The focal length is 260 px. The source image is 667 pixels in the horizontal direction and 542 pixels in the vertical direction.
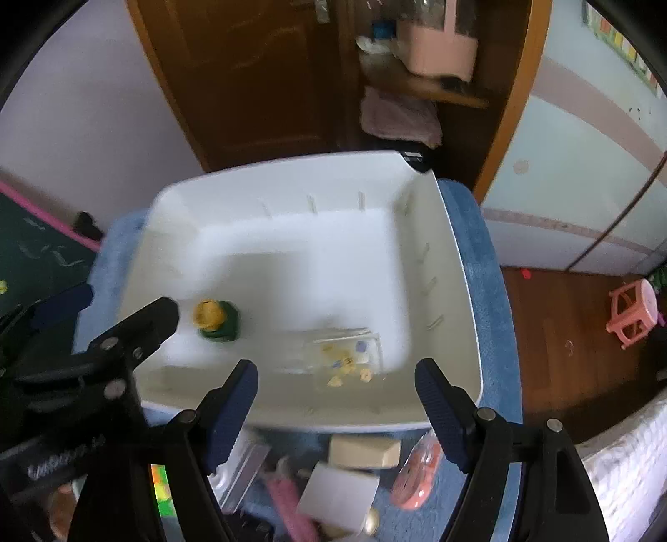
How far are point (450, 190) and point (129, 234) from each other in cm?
56.6

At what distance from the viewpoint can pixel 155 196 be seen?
0.898 m

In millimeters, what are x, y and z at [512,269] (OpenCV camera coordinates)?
(803, -116, 984)

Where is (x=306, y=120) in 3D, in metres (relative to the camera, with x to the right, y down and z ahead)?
(-0.148, -0.827, 1.011)

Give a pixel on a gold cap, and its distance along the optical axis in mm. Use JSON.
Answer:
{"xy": [216, 321], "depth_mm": 241}

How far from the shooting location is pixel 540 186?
53.8cm

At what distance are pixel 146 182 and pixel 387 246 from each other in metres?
1.127

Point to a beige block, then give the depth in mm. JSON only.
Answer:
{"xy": [363, 452], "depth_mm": 181}

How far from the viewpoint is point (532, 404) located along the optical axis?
74.7cm

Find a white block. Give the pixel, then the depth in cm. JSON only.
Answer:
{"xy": [338, 496], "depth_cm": 16.5}

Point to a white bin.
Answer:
(458,292)

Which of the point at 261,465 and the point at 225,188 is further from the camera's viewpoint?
the point at 225,188

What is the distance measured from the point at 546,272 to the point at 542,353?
415mm

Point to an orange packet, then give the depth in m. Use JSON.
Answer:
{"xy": [417, 471], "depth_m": 0.169}

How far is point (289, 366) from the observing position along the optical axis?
25.2 cm

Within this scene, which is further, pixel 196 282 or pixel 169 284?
pixel 196 282

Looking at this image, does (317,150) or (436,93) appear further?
(317,150)

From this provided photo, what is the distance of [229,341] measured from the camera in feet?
0.879

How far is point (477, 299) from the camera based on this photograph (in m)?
0.261

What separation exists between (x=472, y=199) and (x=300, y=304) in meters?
0.291

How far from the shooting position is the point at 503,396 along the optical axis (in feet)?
0.709

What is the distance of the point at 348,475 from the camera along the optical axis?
6.95 inches
